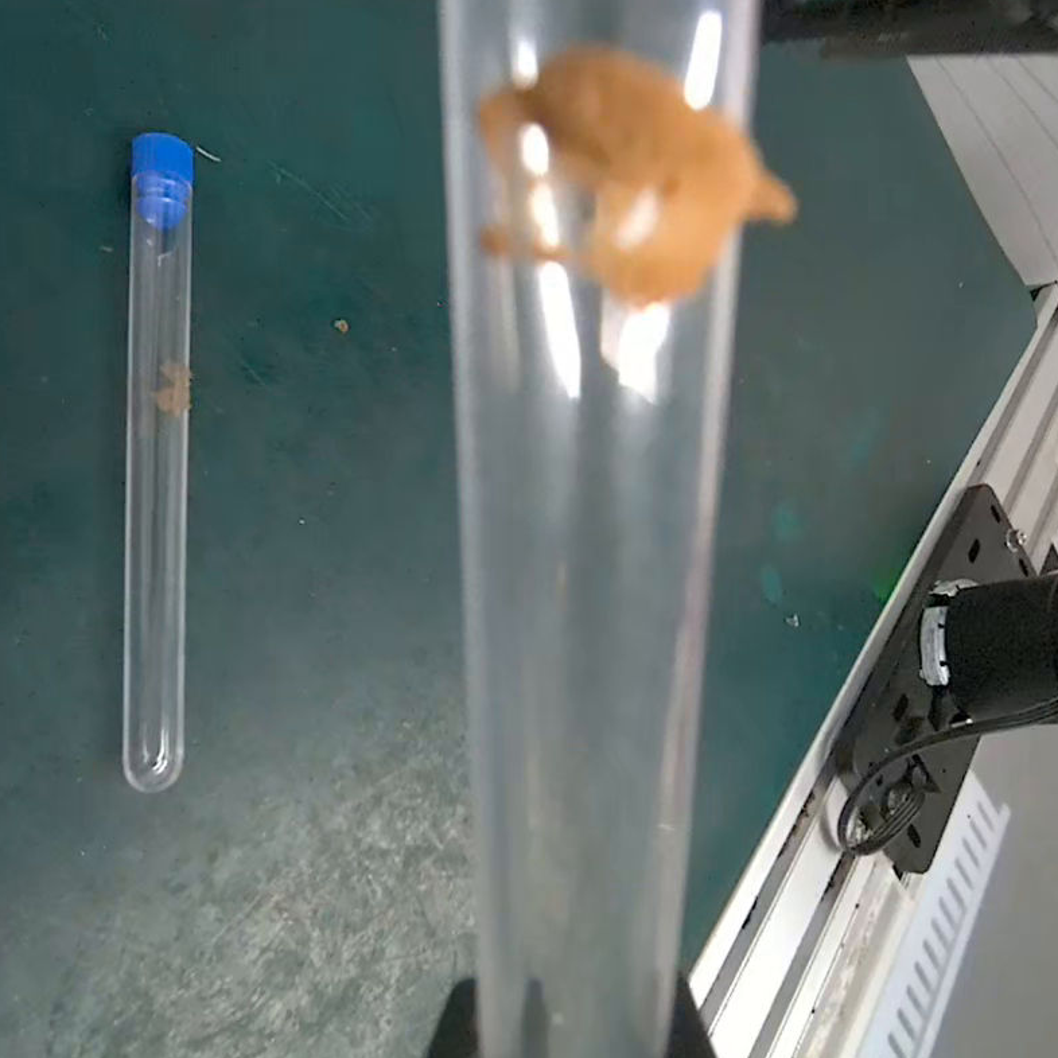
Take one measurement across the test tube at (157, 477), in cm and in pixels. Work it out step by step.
True span ≈ 16.0 cm
Edge pixels: (153, 790), (162, 134)
Span in pixels = √((162 - 153)² + (790 - 134)²) = 656 px
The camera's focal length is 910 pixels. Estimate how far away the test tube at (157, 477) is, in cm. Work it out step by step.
Distance = focal length × true span / span in pixels = 910 × 16.0 / 656 = 22.2 cm
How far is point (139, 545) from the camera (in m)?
0.231
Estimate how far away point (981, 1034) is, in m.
0.408
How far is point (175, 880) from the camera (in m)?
0.223
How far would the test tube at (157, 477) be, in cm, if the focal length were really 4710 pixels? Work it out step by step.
Distance = focal length × true span / span in pixels = 4710 × 16.0 / 656 = 114.9 cm
